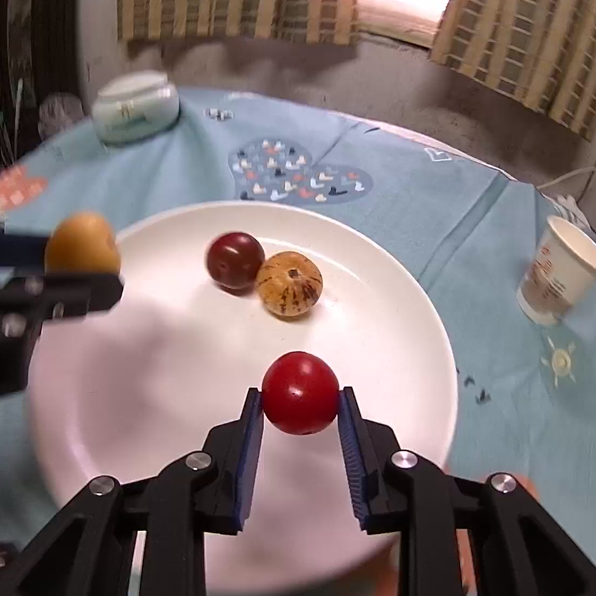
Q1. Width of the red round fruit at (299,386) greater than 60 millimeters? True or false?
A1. False.

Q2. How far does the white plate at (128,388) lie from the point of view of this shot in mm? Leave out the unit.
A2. 179

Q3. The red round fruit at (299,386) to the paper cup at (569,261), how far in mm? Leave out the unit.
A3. 239

